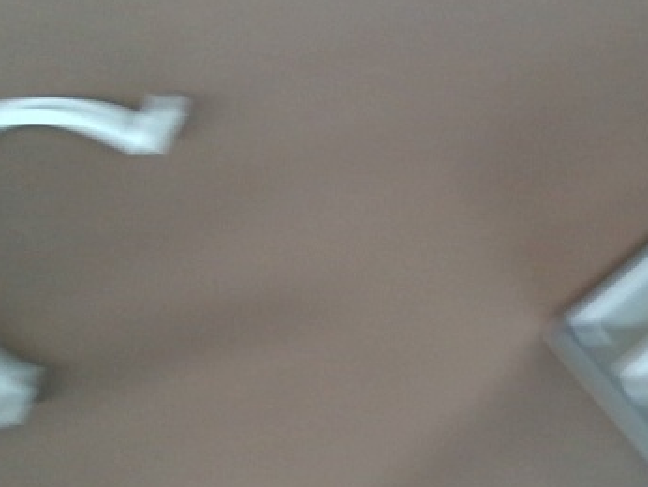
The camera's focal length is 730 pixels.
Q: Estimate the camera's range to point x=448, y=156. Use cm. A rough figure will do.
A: 42 cm.
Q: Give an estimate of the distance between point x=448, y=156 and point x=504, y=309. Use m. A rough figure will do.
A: 0.11 m.
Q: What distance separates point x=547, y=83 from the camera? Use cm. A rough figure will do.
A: 41 cm.
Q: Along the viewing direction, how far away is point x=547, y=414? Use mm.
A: 492 mm.
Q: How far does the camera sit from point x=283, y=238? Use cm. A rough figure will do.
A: 42 cm.
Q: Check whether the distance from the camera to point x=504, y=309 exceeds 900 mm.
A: No.
